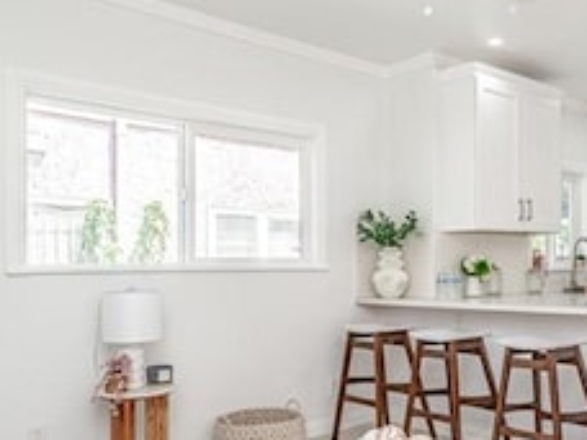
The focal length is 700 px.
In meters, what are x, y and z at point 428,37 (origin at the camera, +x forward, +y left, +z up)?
(4.67, -0.95, 1.23)

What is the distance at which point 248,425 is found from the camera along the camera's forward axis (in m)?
4.06

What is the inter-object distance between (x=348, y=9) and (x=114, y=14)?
51.0 inches

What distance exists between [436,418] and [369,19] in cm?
255

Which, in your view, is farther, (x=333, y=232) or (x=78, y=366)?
(x=333, y=232)

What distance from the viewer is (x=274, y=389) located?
4.58m

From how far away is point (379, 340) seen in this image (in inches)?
174

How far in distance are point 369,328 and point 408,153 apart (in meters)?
1.42

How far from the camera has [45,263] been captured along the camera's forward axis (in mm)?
3860

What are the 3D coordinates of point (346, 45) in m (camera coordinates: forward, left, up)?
(4.87, -0.41, 1.20)

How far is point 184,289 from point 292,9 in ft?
5.80

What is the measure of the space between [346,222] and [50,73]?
2.13 metres

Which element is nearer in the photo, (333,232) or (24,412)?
(24,412)

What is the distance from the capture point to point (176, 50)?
429 centimetres

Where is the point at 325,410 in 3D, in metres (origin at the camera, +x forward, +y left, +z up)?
(4.84, -0.26, -1.34)

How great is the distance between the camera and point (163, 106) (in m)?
4.21

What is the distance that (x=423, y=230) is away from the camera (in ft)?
16.4

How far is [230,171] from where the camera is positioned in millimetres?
4598

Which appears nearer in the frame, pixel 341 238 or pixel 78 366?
pixel 78 366

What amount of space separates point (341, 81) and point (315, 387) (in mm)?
2186

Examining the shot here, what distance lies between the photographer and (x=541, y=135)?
208 inches
